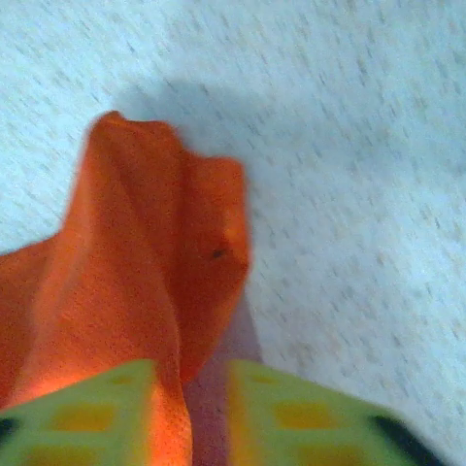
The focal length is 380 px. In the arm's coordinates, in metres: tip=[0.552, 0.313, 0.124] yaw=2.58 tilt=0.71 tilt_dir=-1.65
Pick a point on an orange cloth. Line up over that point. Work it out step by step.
Orange cloth: at (140, 274)
Where the gripper would land: (268, 335)
Gap right in the picture ~ -0.050 m
Gap up in the picture ~ 0.030 m
Picture right, in the arm's axes = (cos(yaw), sin(yaw)) = (cos(2.58), sin(2.58)) = (-0.846, 0.533)
Picture up, in the arm's axes = (-sin(yaw), cos(yaw)) = (-0.533, -0.846)
Move = gap right * picture right + gap up * picture up = -0.050 * (-0.846, 0.533) + 0.030 * (-0.533, -0.846) = (0.026, -0.052) m
New position = tip + move = (0.552, 0.313) + (0.026, -0.052) = (0.578, 0.261) m
Distance to move = sqrt(0.026**2 + (-0.052)**2) = 0.058 m
Already lined up (within 0.02 m)? 0.058 >= 0.02, so no
